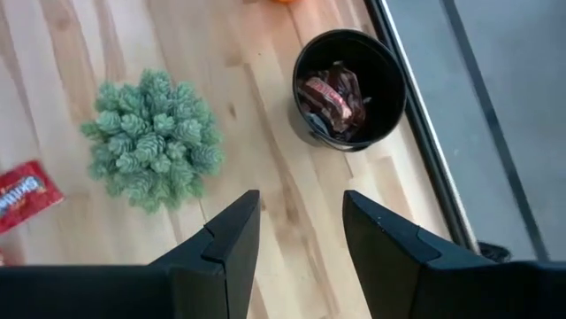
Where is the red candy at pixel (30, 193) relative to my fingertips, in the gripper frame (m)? 0.333 m to the left, 0.116 m down, 0.228 m forward
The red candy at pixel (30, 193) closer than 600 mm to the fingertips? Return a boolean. true
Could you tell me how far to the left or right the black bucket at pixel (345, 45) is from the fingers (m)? 0.071 m to the right
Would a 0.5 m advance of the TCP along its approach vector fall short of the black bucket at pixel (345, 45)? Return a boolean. false
